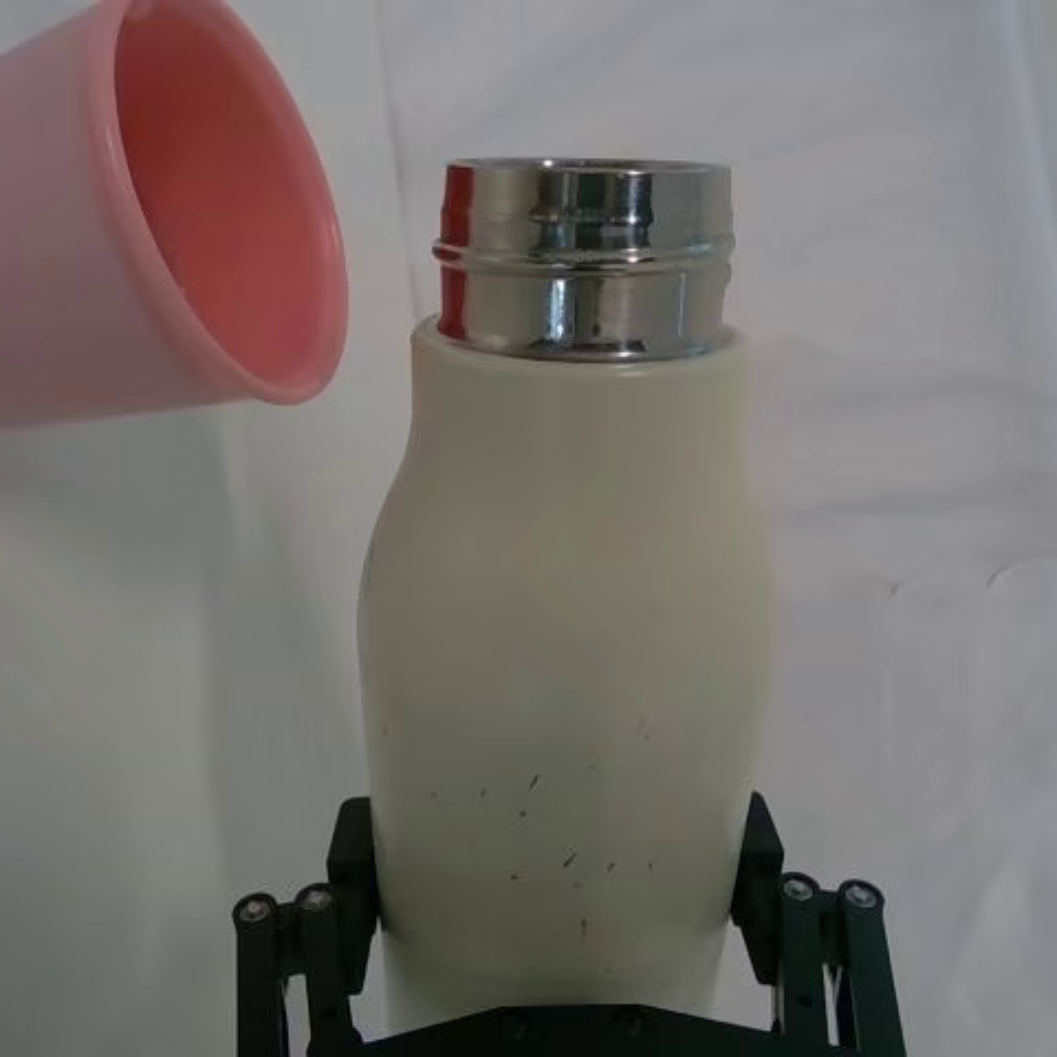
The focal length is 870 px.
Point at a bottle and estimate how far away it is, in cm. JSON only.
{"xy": [567, 595], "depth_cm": 11.0}
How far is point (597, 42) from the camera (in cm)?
42.4
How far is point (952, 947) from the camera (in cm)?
37.0
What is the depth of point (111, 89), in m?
0.11
